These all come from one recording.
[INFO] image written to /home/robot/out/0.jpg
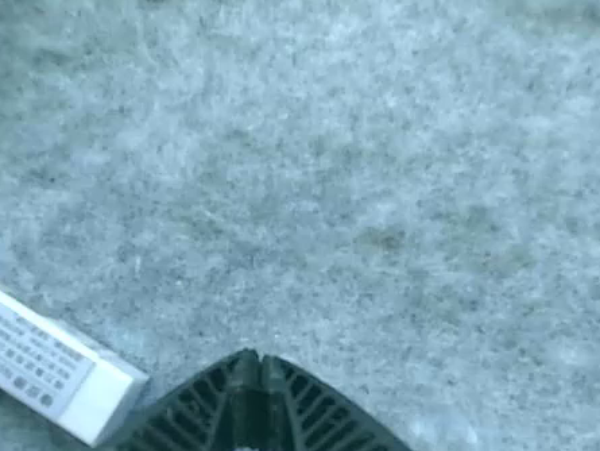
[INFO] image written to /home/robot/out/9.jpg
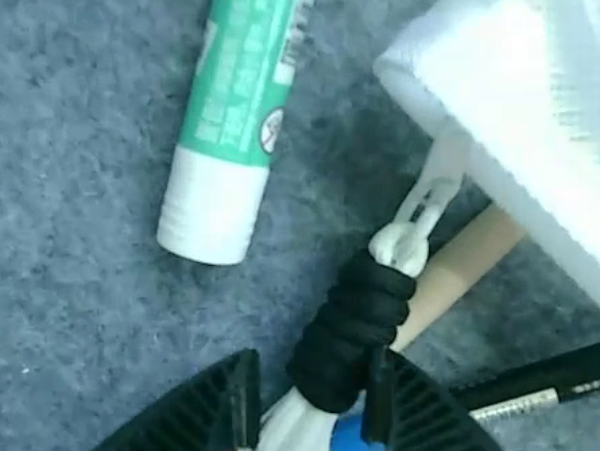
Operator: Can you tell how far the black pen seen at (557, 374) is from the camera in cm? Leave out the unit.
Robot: 13.6
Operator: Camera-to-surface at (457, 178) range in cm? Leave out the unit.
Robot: 12.0
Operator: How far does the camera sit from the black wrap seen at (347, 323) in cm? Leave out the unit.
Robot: 12.3
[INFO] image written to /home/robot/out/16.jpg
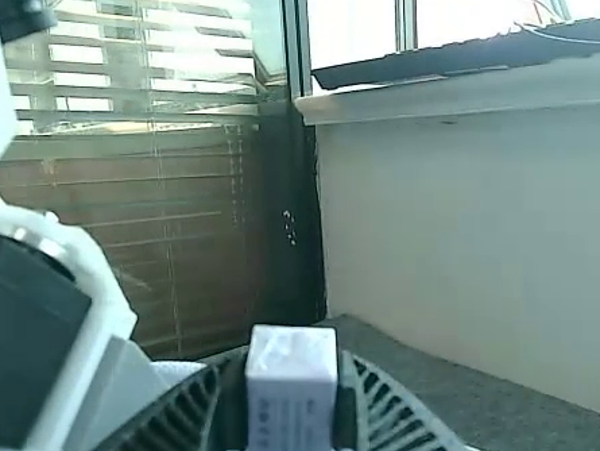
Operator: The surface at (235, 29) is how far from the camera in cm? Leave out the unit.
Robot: 69.6
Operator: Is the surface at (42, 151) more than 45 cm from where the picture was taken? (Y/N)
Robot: Y
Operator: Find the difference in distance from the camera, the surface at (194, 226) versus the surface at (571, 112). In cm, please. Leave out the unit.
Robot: 22.9
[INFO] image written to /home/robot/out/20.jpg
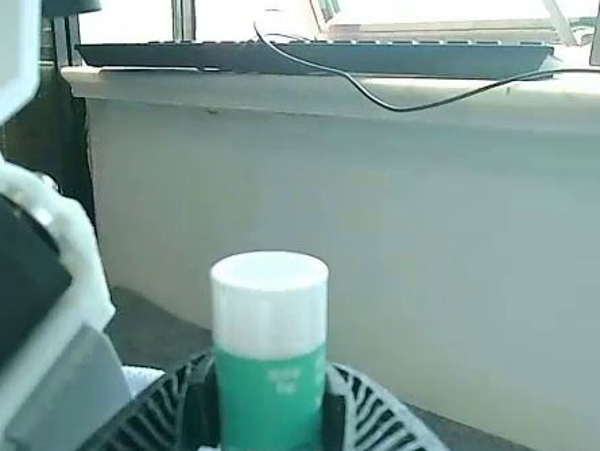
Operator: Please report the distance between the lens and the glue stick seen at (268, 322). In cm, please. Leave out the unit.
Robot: 10.7
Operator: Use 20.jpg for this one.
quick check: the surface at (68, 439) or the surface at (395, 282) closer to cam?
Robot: surface at (68, 439)
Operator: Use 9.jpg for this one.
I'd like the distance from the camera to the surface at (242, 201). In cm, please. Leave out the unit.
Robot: 12.5
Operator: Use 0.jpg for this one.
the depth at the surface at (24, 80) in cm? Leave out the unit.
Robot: 14.6
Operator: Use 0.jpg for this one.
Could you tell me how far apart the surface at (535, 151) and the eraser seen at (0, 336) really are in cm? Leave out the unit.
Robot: 12.1
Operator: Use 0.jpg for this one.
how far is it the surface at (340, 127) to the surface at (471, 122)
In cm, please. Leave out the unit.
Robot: 3.0
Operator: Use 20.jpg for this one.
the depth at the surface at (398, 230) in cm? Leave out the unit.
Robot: 49.2
